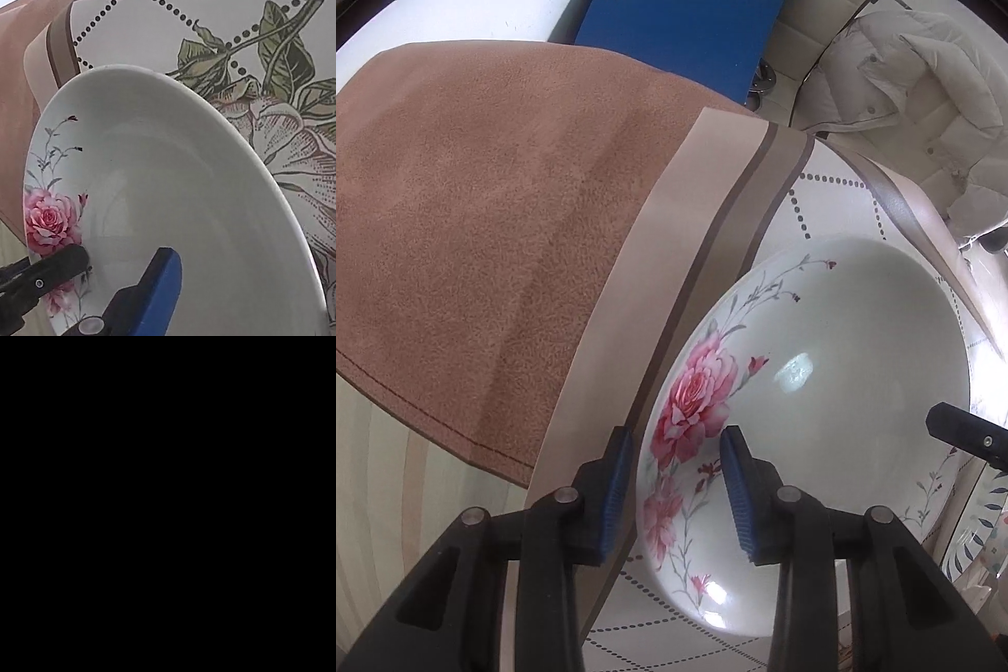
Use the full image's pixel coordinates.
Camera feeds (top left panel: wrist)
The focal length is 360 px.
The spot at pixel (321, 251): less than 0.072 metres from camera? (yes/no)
no
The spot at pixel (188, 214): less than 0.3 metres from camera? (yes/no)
yes
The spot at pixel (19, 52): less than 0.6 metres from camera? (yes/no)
yes
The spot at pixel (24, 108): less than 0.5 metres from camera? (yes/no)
yes
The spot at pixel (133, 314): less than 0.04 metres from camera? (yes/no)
no
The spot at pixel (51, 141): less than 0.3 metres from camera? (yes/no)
yes
